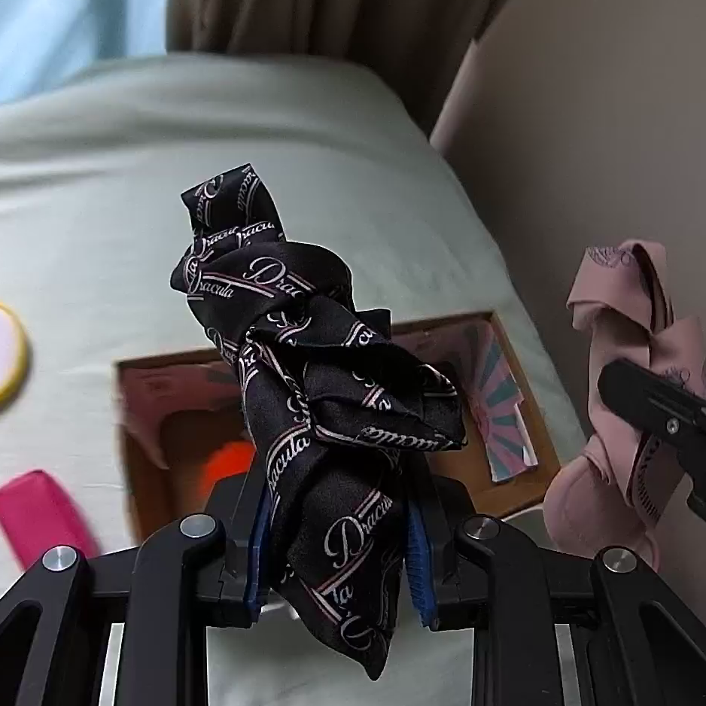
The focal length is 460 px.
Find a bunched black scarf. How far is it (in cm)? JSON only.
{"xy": [318, 405], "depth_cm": 9.6}
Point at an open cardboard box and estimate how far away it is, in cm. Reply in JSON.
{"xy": [499, 345], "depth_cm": 36.4}
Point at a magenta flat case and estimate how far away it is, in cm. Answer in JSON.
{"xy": [44, 525], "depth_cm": 29.6}
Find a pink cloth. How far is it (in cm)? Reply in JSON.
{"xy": [619, 449], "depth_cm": 14.8}
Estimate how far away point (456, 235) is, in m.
0.587
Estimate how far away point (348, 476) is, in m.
0.089
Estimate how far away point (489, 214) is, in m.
0.784
